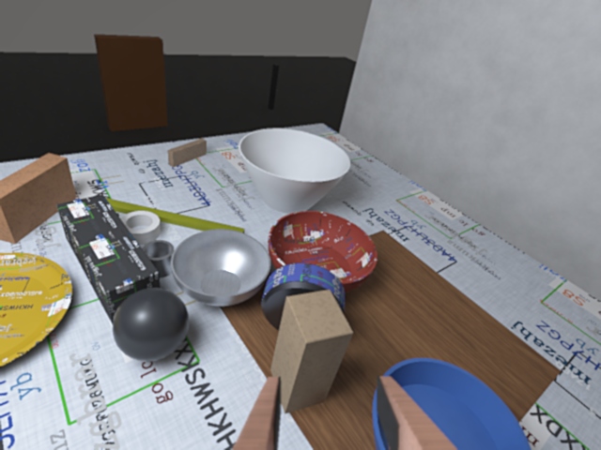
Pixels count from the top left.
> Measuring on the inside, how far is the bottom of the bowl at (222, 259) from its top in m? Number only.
0.040
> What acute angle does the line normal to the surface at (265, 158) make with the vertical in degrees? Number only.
62
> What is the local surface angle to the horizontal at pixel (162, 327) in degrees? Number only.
49
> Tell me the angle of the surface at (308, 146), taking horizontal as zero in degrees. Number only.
66
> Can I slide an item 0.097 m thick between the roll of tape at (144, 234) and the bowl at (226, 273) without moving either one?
No
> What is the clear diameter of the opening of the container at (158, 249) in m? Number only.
0.028
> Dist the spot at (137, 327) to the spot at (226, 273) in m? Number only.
0.151
